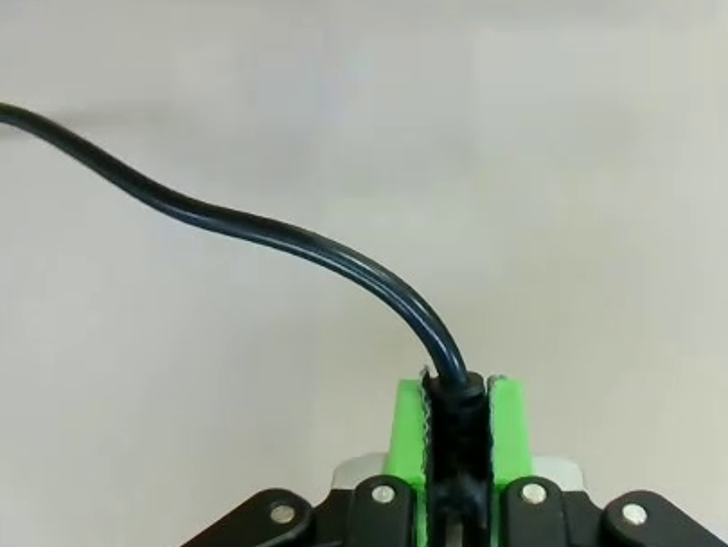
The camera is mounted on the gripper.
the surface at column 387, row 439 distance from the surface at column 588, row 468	12cm
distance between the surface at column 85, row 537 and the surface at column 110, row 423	8cm
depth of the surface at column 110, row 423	33cm
